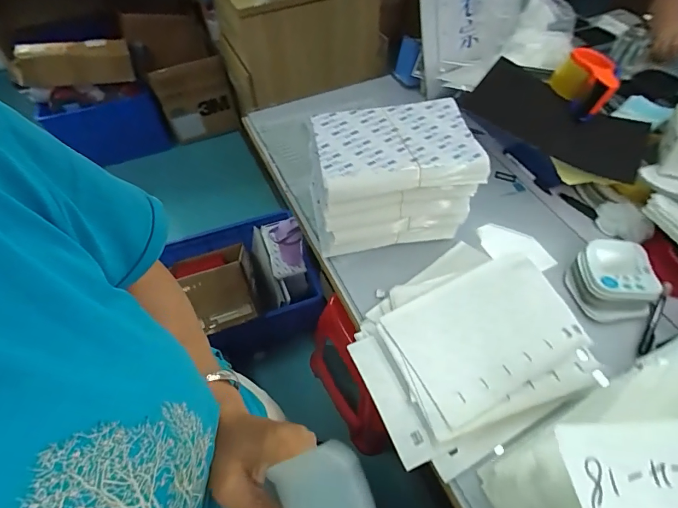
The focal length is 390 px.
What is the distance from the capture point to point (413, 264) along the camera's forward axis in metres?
0.64

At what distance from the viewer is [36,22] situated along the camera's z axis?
1.43m

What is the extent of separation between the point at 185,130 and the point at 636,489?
179.0 centimetres

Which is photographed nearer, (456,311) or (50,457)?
(50,457)

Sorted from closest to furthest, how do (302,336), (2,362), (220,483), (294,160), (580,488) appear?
(2,362)
(220,483)
(580,488)
(294,160)
(302,336)

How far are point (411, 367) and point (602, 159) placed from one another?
0.53 metres

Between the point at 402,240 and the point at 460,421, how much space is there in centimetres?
29.1

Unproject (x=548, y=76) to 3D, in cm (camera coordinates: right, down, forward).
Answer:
(41.0, -34.8, 76.0)

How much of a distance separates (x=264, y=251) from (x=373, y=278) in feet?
2.50

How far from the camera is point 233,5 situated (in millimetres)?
1191

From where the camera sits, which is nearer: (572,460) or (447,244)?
(572,460)

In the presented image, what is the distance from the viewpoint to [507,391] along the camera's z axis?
0.49 metres

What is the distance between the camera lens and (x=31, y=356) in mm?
183

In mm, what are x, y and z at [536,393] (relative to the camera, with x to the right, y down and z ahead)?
(251, 178, 493)

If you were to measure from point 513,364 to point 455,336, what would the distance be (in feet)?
0.26

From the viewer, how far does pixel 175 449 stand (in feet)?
0.76

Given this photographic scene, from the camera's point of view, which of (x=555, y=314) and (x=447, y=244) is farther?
(x=447, y=244)

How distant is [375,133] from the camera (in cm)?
55.4

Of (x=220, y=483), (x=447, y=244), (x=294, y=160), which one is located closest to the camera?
(x=220, y=483)

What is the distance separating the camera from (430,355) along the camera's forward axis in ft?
1.72

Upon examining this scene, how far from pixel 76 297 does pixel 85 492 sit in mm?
98

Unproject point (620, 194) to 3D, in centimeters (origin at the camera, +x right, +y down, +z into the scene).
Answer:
(48.7, -10.4, 67.1)

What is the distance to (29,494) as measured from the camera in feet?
0.58
